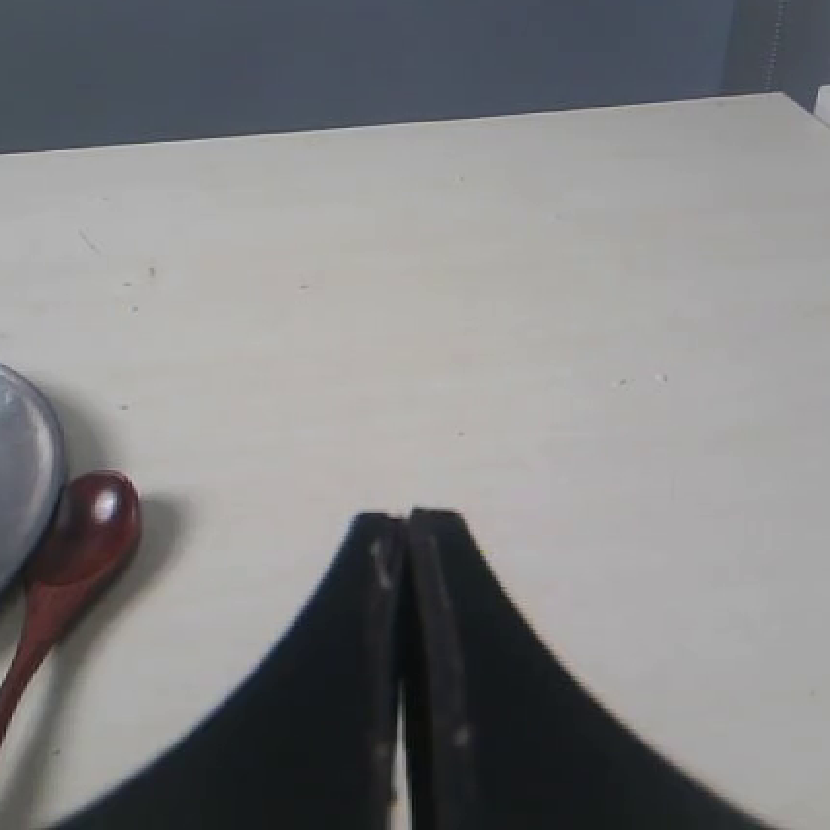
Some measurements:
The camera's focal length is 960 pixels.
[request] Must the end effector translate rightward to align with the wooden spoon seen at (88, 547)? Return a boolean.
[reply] False
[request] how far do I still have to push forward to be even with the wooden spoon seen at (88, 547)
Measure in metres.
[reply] About 0.190 m
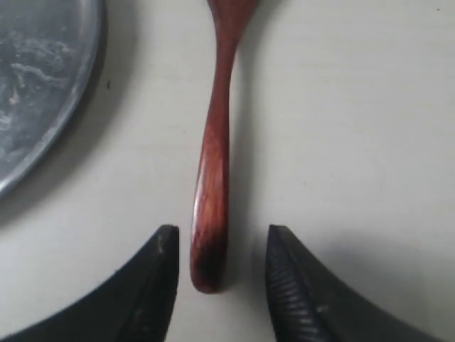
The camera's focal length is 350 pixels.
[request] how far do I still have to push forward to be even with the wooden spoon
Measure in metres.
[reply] About 0.075 m
